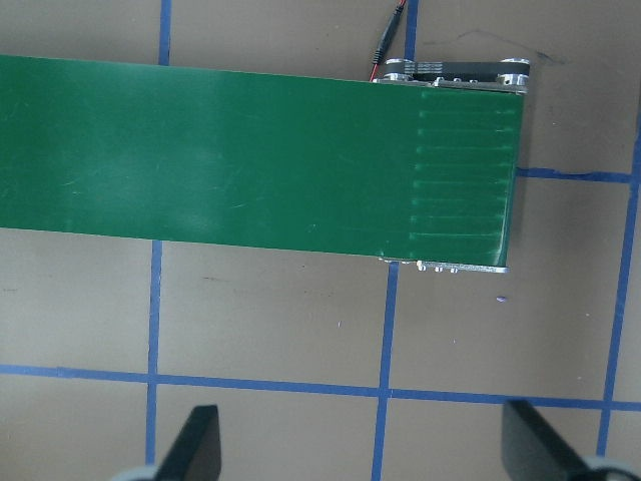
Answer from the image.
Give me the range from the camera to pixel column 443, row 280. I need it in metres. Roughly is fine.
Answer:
0.47
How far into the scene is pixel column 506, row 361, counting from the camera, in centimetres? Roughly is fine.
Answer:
48
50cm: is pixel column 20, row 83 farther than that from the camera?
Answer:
no
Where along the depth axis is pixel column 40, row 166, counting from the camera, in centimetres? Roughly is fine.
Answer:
40
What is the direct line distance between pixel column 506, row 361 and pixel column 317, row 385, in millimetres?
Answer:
198
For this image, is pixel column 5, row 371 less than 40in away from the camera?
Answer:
yes
